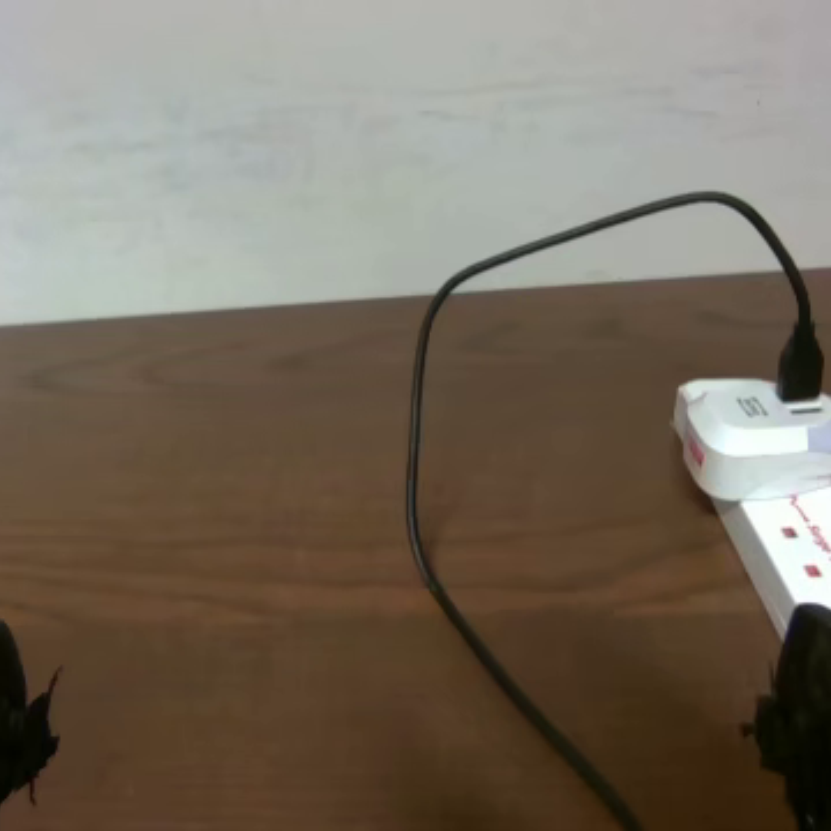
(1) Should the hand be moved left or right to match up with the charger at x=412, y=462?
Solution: That's right.
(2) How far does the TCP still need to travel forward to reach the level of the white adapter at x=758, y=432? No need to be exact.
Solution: 8 inches forward.
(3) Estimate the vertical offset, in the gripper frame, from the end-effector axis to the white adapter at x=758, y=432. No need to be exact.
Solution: Go 3 inches down.
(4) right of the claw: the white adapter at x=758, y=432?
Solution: Yes.
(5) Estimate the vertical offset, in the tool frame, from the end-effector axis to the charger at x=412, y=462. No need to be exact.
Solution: It's 5 inches down in the gripper's frame.
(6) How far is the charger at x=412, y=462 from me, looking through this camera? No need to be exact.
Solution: I'd say 16 inches.
